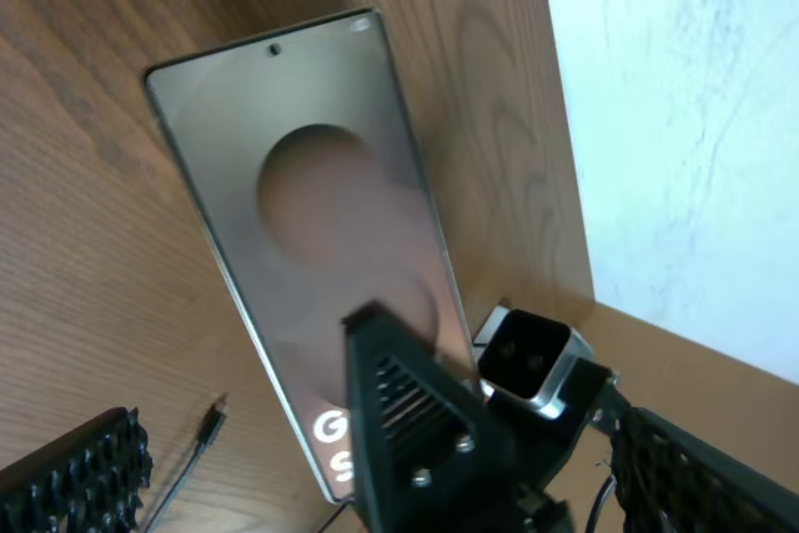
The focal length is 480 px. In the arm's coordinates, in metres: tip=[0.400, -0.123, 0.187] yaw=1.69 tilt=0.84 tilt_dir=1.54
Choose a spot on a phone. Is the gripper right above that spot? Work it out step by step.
Phone: at (301, 222)
Spot straight below the gripper: (41, 177)
Gap right in the picture ≈ 0.038 m
Gap up in the picture ≈ 0.010 m (measured parallel to the ground, though from here the point appears below the landing spot)
Picture right, in the arm's axes = (cos(yaw), sin(yaw)) = (cos(1.69), sin(1.69)) = (-0.119, 0.993)
Picture up, in the arm's axes = (-sin(yaw), cos(yaw)) = (-0.993, -0.119)
Move = gap right * picture right + gap up * picture up = 0.038 * (-0.119, 0.993) + 0.010 * (-0.993, -0.119) = (-0.014, 0.037) m
New position = tip + move = (0.400, -0.123) + (-0.014, 0.037) = (0.386, -0.086) m
Distance to move = sqrt((-0.014)^2 + 0.037^2) = 0.040 m
Lined up (within 0.02 m)? 0.040 >= 0.02, so no
